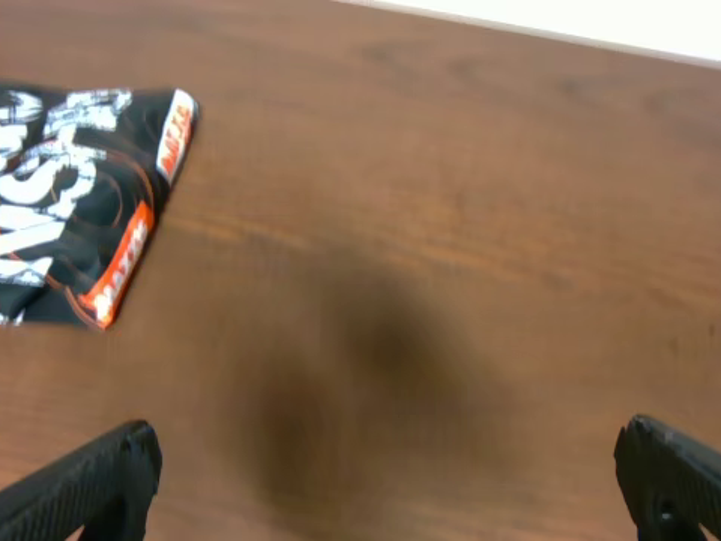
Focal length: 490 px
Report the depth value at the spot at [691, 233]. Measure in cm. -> 39.2
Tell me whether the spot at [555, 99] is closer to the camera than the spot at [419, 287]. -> nope
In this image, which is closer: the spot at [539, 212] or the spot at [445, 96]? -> spot at [539, 212]
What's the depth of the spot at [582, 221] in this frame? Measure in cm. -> 39.0
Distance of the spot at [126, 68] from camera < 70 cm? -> yep
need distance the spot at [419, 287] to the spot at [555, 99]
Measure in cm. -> 27.2
